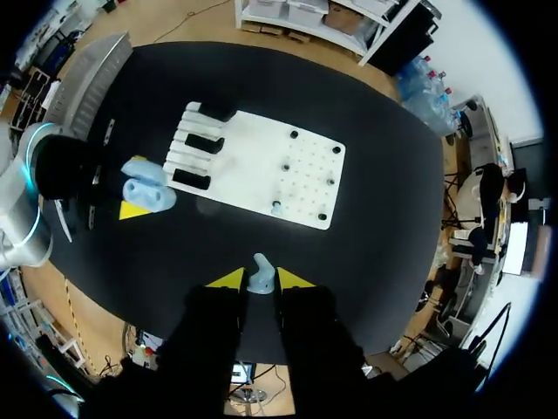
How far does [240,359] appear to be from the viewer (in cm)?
28.7

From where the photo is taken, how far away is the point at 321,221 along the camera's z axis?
29.9 centimetres

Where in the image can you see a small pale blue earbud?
(260,270)

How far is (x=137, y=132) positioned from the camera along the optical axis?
0.270 metres

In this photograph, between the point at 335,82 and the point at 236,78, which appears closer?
the point at 236,78

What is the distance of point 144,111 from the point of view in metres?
0.271

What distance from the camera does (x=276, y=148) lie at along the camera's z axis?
0.292 m

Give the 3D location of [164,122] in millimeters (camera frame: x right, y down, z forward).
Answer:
(-191, -149, 277)

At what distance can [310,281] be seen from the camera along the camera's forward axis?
30.4cm

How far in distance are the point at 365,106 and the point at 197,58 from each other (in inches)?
14.99

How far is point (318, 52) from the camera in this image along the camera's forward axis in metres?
1.105

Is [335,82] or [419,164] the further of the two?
[419,164]

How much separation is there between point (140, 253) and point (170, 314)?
0.132 m

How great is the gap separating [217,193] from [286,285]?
8.73 inches

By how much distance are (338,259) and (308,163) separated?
18.1 centimetres

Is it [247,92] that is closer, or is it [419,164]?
[247,92]

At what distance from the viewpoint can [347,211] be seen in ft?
1.023

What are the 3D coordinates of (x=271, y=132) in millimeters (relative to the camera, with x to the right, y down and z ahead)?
(6, -119, 291)
